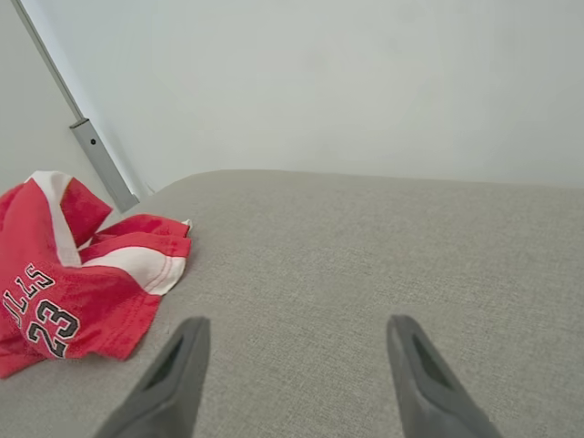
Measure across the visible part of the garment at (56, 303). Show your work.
True span: about 15.2 cm
Edges: (33, 364), (98, 198)
Span in the image = sqrt((98 - 33)^2 + (364 - 198)^2) = 178 px
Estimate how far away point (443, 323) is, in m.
0.26
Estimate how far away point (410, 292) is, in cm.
28.2
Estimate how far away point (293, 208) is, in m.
0.42
